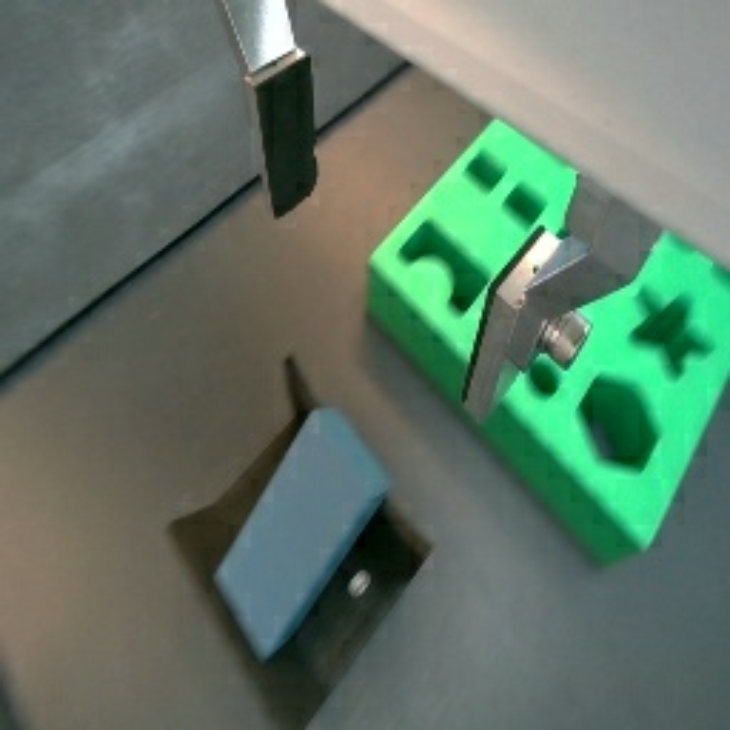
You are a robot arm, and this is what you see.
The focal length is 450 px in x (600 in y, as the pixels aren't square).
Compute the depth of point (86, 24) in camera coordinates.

Approximately 0.340 m.

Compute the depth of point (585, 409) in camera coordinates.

Approximately 0.337 m.

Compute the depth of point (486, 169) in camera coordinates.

Approximately 0.385 m.

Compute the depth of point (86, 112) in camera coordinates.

Approximately 0.345 m.

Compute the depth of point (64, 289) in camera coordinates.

Approximately 0.349 m.

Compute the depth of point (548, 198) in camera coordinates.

Approximately 0.359 m.

